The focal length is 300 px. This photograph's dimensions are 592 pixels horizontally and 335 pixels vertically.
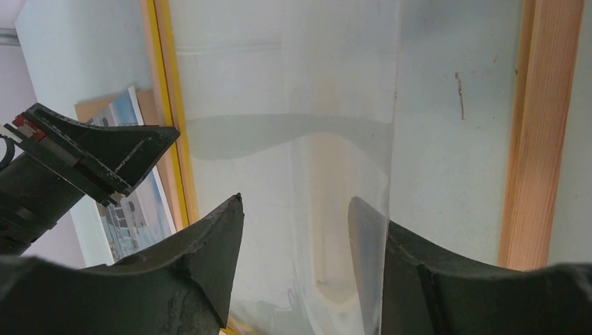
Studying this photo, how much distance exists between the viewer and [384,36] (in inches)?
7.03

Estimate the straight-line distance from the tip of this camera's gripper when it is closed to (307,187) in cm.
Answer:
9.0

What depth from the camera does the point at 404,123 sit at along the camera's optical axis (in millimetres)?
183

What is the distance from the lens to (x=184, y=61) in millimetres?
304

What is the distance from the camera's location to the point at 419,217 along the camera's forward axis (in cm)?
19.0

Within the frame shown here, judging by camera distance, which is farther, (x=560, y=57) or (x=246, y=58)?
(x=246, y=58)

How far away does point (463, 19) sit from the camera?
0.502 feet

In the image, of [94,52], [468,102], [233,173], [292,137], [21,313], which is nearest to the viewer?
[21,313]

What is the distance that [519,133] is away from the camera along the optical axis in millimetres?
149

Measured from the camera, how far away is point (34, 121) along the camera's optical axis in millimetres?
232

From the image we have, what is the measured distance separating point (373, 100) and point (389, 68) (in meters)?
0.021

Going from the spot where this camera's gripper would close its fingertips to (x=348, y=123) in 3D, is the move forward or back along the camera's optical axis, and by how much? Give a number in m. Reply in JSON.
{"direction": "forward", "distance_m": 0.056}

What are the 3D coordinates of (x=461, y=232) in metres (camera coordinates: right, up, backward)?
(0.096, -0.038, -0.176)

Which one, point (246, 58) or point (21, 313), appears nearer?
point (21, 313)

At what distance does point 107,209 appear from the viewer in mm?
531

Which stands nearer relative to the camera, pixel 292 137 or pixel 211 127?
pixel 292 137

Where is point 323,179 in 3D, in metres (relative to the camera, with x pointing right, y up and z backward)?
(0.019, -0.009, -0.228)

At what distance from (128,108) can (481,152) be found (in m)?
0.404

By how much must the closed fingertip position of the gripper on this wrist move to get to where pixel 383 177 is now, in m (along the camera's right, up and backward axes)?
(0.058, 0.010, -0.049)

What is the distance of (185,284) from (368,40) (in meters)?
0.170

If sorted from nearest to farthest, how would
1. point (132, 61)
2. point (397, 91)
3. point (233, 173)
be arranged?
point (397, 91)
point (233, 173)
point (132, 61)

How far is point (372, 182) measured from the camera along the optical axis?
0.669 feet

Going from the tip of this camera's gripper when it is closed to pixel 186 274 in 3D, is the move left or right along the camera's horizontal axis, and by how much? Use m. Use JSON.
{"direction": "left", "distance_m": 0.025}

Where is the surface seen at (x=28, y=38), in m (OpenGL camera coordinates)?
(-0.555, 0.267, -0.613)

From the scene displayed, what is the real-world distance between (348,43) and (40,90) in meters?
0.746

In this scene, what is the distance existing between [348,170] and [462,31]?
10.6 centimetres

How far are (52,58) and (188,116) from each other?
1.431 feet
